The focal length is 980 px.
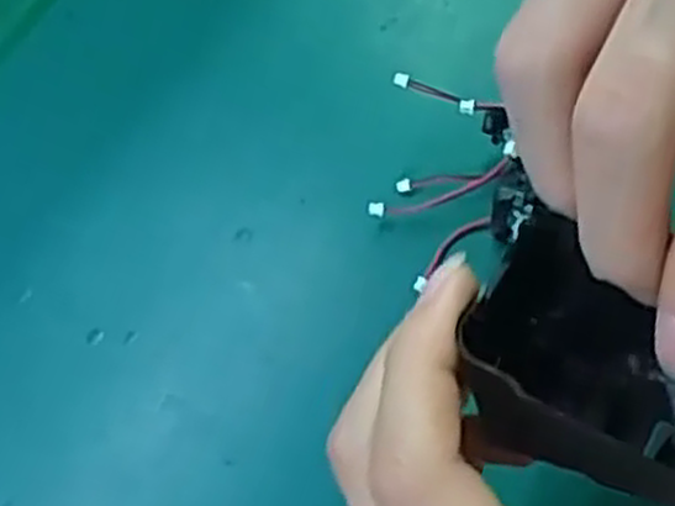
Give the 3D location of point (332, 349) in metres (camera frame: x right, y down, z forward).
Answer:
(-0.001, 0.032, 0.332)

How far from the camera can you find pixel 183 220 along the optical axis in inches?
13.92

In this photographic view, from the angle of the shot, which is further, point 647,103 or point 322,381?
point 322,381

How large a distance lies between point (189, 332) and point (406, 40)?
133 mm

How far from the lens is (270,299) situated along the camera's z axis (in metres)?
0.34

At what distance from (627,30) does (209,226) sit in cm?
21.7

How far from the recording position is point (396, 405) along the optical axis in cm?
19.1

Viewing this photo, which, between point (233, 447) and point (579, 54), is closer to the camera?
point (579, 54)

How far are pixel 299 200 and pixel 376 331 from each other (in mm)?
56

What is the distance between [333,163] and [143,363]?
0.09m

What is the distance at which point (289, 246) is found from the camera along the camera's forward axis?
346 mm

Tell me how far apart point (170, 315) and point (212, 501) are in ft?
0.21

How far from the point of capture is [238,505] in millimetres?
320

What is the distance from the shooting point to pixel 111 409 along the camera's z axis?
335mm

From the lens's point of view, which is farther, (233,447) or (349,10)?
(349,10)

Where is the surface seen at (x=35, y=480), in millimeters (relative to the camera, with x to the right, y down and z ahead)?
(-94, 71, 332)

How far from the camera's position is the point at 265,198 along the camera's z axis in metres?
0.35

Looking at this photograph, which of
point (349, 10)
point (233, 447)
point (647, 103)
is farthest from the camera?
point (349, 10)

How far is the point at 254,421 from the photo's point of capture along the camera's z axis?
32.7 cm

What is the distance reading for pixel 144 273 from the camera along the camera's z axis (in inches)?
13.77

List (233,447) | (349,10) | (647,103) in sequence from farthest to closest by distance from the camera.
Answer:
1. (349,10)
2. (233,447)
3. (647,103)

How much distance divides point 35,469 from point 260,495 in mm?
73

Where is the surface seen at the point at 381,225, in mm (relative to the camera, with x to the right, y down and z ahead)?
(16, -10, 343)
